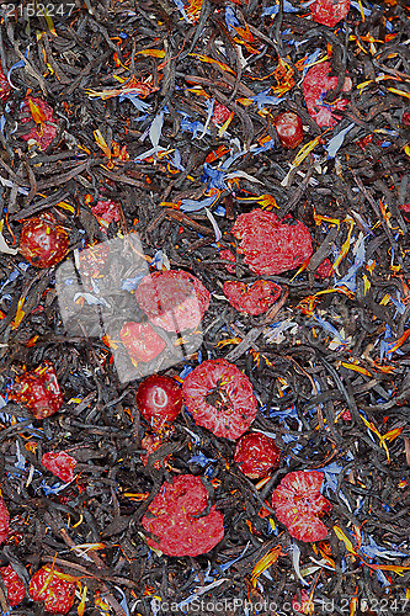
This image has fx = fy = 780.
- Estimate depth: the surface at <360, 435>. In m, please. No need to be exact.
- 0.15 m.
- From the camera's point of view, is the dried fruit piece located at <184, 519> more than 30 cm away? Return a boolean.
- False
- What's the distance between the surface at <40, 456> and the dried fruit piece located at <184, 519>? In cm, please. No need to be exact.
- 3 cm.
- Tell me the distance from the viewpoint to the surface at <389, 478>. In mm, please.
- 153 mm.
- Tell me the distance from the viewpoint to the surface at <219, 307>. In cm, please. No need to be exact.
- 15 cm.
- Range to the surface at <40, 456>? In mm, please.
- 150 mm.
